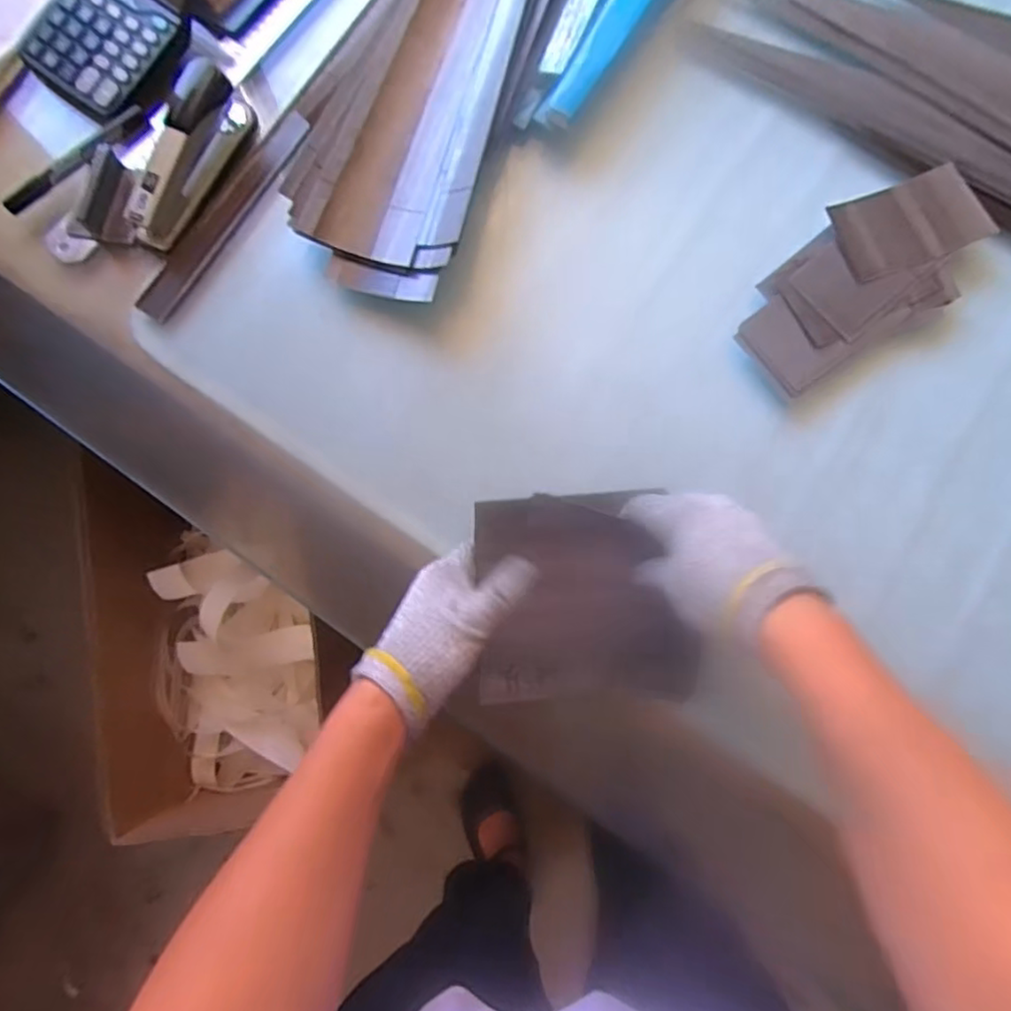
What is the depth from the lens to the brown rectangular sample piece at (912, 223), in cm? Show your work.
Opposite edges: (839, 250), (977, 199)
Physical size parallel to the image plane: about 12.3 cm
Size in pixels = sqrt((977 - 839)^2 + (250 - 199)^2) = 147 px
Focal length: about 650 px
Depth = focal length * physical size / size in pixels = 650 * 12.3 / 147 = 54.4 cm
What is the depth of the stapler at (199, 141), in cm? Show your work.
Opposite edges: (237, 89), (134, 239)
Physical size parallel to the image plane: about 15.3 cm
Size in pixels = sqrt((237 - 134)^2 + (239 - 89)^2) = 182 px
Depth = focal length * physical size / size in pixels = 650 * 15.3 / 182 = 54.6 cm
